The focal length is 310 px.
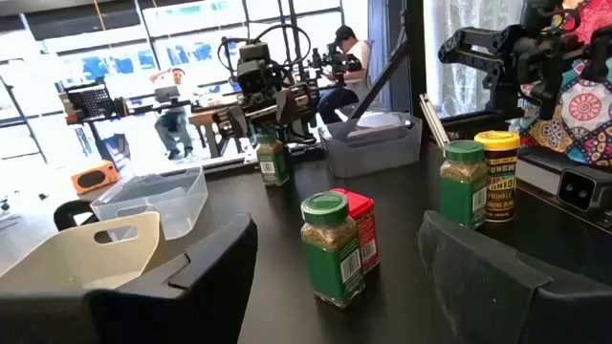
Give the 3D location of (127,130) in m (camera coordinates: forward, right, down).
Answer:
(3.223, -1.896, -0.471)

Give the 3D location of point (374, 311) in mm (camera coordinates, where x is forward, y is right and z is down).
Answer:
(302, 65, 134)

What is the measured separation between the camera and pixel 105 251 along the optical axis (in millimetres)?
410

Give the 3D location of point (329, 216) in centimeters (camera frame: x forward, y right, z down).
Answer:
(27.8, 1.9, 3.7)

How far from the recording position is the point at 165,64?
333.0 cm

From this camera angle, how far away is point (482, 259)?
7.2cm

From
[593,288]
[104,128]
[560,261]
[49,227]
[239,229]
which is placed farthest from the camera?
[104,128]

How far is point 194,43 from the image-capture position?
10.881 feet

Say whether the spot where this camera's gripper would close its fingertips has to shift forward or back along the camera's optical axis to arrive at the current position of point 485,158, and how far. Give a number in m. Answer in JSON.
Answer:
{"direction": "forward", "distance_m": 0.288}

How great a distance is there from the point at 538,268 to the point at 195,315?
72 millimetres

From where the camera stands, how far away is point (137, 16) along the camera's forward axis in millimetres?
3180

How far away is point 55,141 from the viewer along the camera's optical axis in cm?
334.2

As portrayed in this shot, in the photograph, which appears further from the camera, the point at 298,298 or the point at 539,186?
the point at 539,186

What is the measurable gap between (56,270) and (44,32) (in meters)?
3.924

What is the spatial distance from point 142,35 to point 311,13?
70.72 inches

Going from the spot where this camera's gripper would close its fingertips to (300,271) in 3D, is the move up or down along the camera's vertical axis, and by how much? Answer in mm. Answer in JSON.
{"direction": "down", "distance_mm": 99}

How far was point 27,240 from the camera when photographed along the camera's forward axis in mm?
614

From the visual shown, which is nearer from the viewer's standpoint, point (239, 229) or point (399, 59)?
point (239, 229)

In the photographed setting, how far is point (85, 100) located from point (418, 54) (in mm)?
3371

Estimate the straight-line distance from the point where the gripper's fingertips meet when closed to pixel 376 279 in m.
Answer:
0.259

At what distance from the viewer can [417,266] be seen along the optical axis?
350mm

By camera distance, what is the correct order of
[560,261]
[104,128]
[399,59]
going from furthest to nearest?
[104,128] → [399,59] → [560,261]

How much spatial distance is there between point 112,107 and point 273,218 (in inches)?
130.09

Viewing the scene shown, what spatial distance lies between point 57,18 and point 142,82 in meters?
0.959

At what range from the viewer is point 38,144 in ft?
10.870

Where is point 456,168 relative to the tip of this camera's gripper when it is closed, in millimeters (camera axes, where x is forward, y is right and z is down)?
(267, 171, -27)
